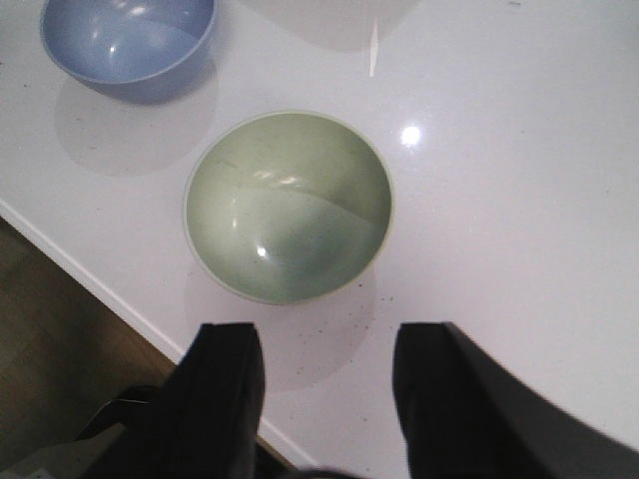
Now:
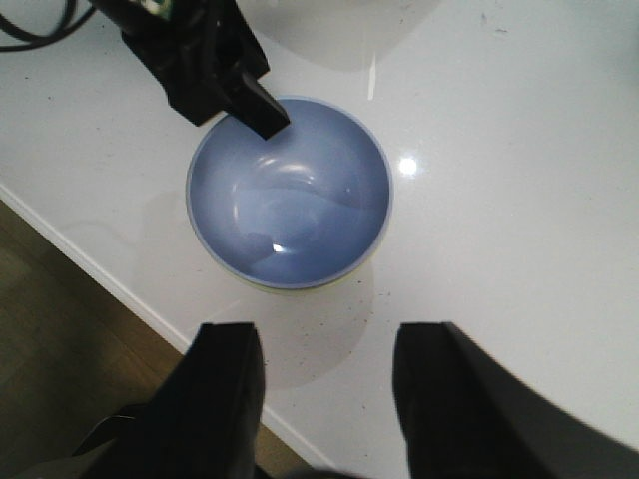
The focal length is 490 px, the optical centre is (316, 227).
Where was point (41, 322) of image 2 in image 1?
[41, 305]
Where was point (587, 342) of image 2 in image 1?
[600, 347]
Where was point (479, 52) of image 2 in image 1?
[488, 31]
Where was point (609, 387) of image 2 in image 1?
[622, 395]
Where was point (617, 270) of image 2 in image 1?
[632, 270]
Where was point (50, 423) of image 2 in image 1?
[54, 405]
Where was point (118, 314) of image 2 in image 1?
hidden
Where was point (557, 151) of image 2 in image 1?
[570, 140]
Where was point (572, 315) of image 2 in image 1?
[584, 319]
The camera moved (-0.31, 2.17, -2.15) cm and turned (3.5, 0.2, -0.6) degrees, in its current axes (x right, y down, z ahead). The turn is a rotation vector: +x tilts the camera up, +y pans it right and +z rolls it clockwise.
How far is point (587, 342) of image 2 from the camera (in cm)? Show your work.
Match in image 1: (600, 347)
Lens distortion: small
With the camera's turn undone = (600, 347) rotated by (-3.5, -0.2, 0.6) degrees = (601, 382)
Shift in y = 382 - 342 = 40 px
Pixels from centre = 382 - 227 = 155 px
Depth = (focal length · move down - pixels from centre · move ahead) / shift = (490 · 2.17 - 155 · (-2.15)) / 40 = (1063.3 - (-333.25)) / 40 = 1396.55 / 40 = 34.9 cm
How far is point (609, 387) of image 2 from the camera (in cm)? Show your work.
Match in image 1: (622, 395)
Lens distortion: small
With the camera's turn undone = (622, 395) rotated by (-3.5, -0.2, 0.6) degrees = (625, 432)
Shift in y = 432 - 387 = 45 px
Pixels from centre = 432 - 227 = 205 px
Depth = (focal length · move down - pixels from centre · move ahead) / shift = (490 · 2.17 - 205 · (-2.15)) / 45 = (1063.3 - (-440.75)) / 45 = 1504.05 / 45 = 33.4 cm
